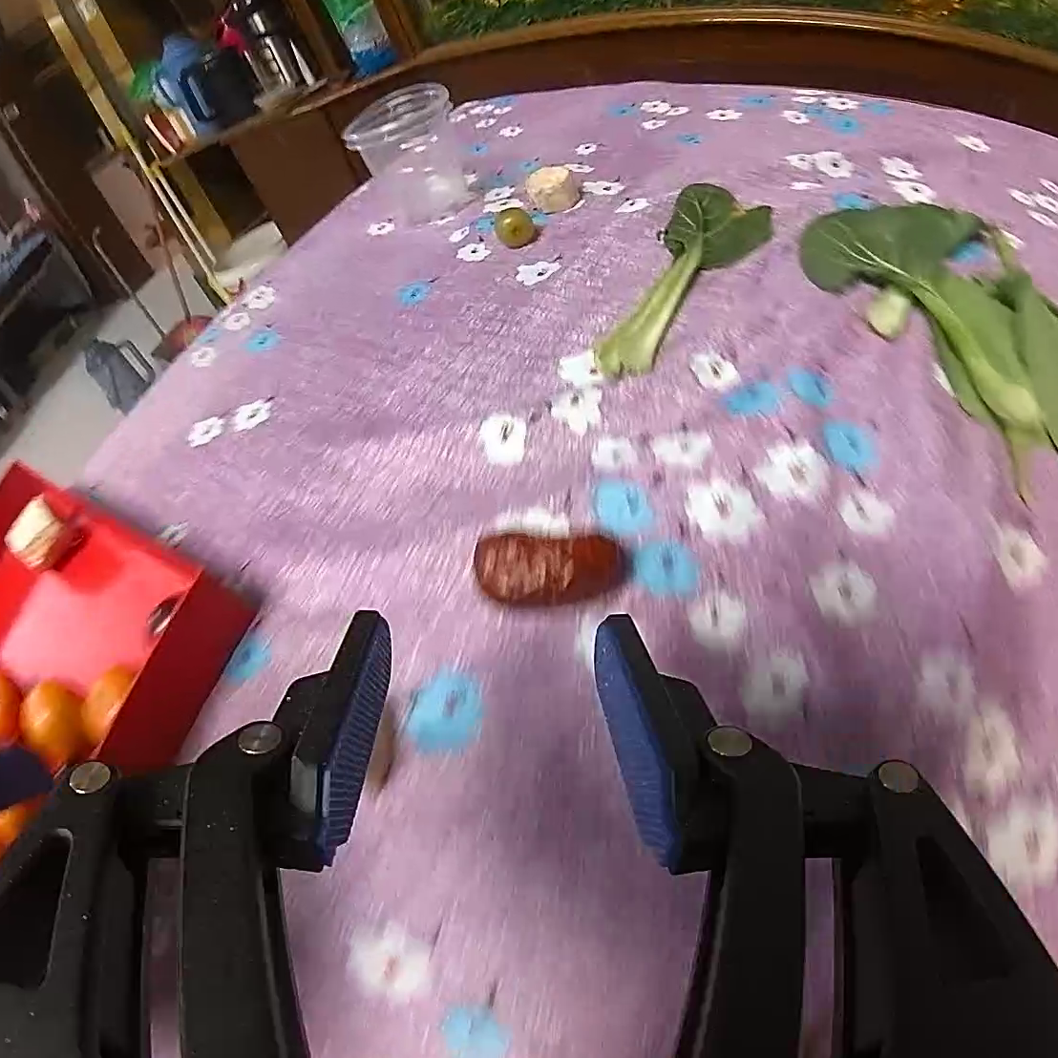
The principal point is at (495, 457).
### Could you estimate the x, y, z coordinates of the date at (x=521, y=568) relative to the camera? I'd like them in mm, and the axes are x right, y up, z backward.
(10, -27, -168)

